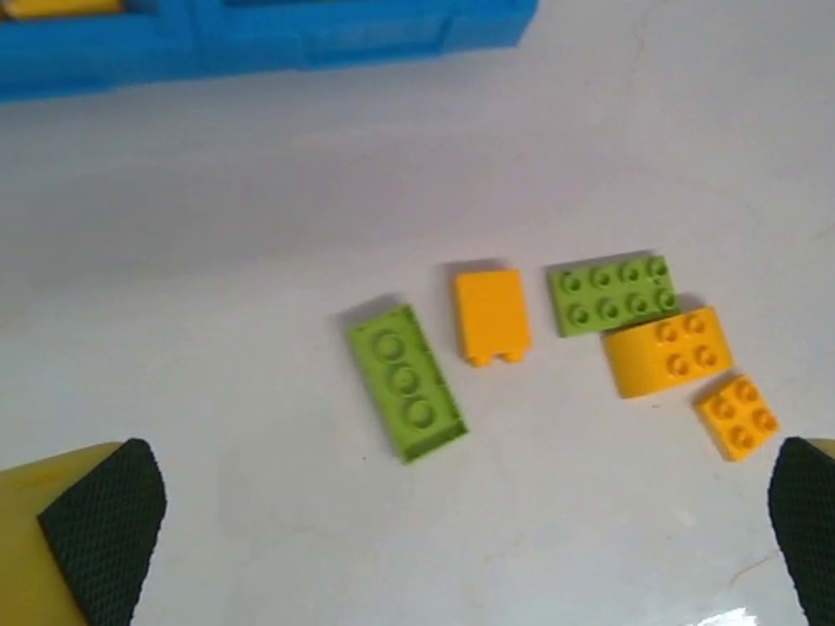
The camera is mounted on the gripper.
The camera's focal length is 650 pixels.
**Is the curved orange brick @ (668, 353) narrower than 50 mm or not? True or false?**
true

**Relative to the blue bin @ (90, 58), tell me if the curved orange brick @ (668, 353) is right or left in the image.**
right

**When the blue bin @ (90, 58) is moved to the two-row green brick @ (613, 293), does it go right or left in the photo?**
right

**To reach the two-row green brick @ (613, 293), does the long green brick @ (406, 383) need to go left or right, judging by the image?**
right

**Which way across the photo must the long green brick @ (406, 383) be dragged so that it reaches the small square orange brick @ (738, 414)? Answer right or left.**
right

**Toward the curved orange brick @ (668, 353), does the blue bin @ (90, 58) need to move up or down in the image?**
down

**If you start at the small square orange brick @ (738, 414) and move toward the blue bin @ (90, 58) in the picture, do you go down or up?**
up

